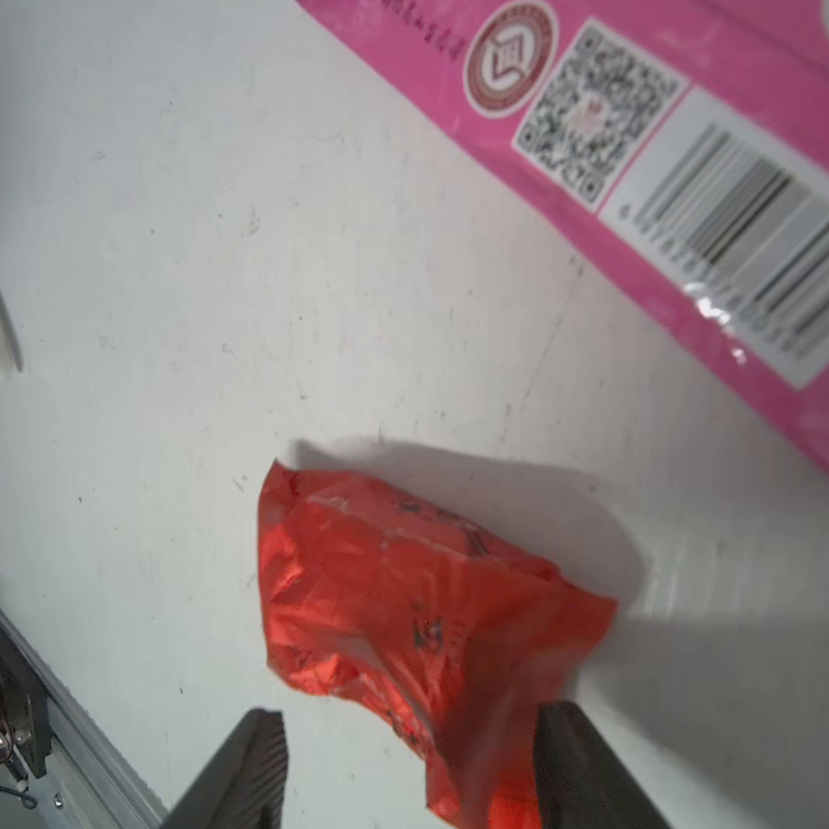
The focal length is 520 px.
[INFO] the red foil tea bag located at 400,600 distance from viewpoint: 10cm
